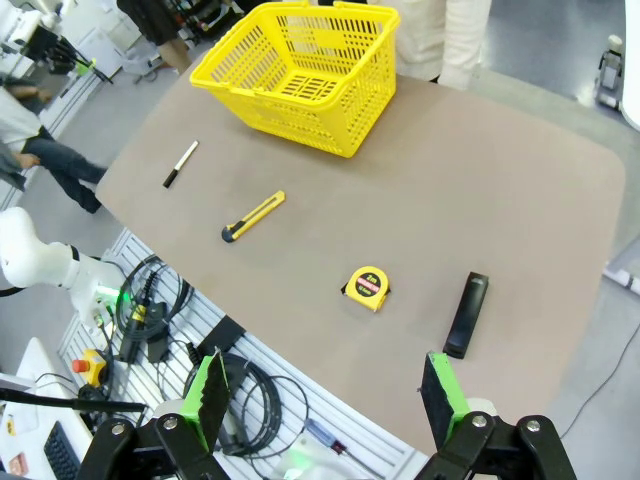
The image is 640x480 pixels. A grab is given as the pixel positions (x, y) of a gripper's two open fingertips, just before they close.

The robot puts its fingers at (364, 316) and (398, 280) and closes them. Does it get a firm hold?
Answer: Yes

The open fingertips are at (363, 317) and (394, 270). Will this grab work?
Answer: Yes

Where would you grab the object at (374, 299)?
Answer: [[346, 307], [393, 272]]

